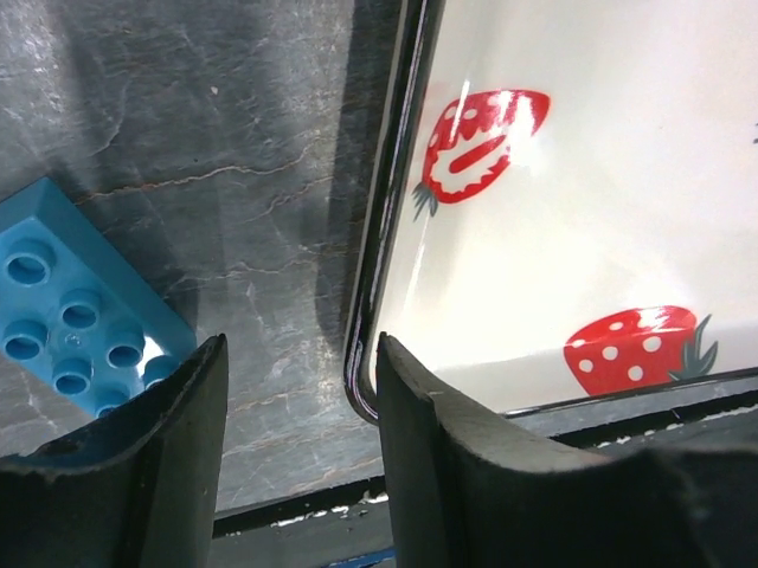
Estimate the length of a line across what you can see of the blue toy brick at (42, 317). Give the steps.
Real size ~ 3.5 cm
Edge pixels: (3, 354), (115, 249)
Size in the image = sqrt((115 - 3)**2 + (354 - 249)**2) = 154 px
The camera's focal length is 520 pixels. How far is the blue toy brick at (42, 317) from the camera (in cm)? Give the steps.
Distance from the camera = focal length * real size / size in the image = 520 * 3.5 / 154 = 11.8 cm
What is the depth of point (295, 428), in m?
0.20
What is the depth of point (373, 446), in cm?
22.2
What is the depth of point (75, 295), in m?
0.12
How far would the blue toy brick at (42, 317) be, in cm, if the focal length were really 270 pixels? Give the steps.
Distance from the camera = focal length * real size / size in the image = 270 * 3.5 / 154 = 6.1 cm
